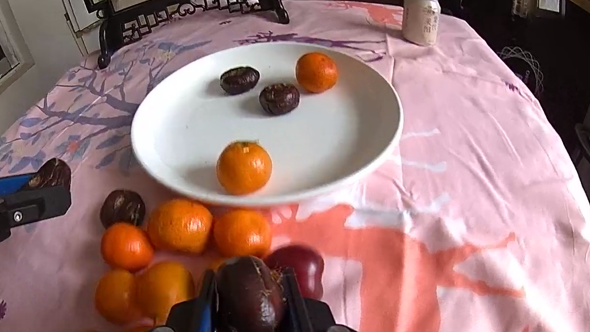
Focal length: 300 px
**Question:** I'd like the distance from the camera to the drink can.
**Answer:** 33.1 centimetres

**Question:** Which is more close to camera, the white oval plate or the red apple?
**Answer:** The red apple

**Question:** I'm curious how wide the dark chestnut near column 278, row 98 is.
**Answer:** 3.9 centimetres

